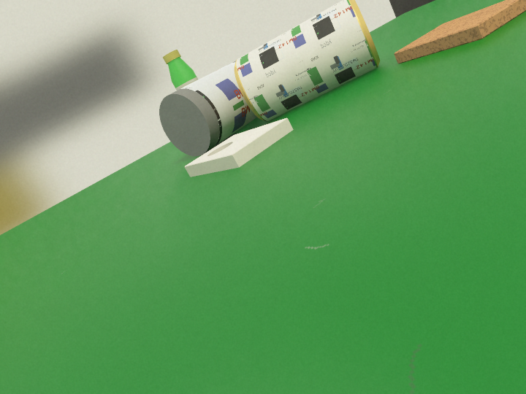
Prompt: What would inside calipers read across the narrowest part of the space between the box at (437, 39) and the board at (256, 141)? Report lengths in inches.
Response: 4.4

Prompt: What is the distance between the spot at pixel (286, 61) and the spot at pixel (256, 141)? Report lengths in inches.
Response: 4.5

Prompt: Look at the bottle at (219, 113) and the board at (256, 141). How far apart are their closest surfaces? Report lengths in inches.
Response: 1.9

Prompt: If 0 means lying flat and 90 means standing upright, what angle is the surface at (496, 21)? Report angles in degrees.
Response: 90

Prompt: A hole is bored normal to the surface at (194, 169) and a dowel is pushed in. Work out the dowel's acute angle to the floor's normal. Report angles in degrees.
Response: 90

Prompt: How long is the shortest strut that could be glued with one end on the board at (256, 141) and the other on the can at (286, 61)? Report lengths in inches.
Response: 1.5

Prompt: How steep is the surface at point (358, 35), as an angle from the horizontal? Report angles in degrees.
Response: 87

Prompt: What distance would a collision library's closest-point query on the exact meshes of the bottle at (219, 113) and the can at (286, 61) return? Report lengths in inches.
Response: 0.5

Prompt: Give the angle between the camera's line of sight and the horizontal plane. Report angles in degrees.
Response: 15

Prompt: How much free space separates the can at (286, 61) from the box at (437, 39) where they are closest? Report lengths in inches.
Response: 0.9

